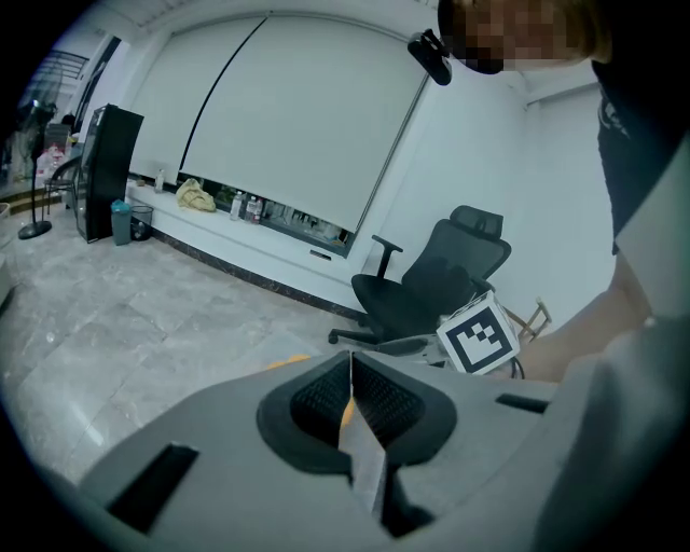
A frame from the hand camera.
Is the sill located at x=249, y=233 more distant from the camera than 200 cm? no
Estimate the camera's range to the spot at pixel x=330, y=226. 132.5 cm
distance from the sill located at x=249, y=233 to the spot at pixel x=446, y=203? 137.4 cm
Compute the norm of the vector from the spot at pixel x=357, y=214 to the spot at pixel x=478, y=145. 107.5 cm
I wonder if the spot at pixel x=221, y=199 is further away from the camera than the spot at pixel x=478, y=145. yes
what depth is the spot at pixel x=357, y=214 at 114.5 cm
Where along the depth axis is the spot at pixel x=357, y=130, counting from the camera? 92.7 cm
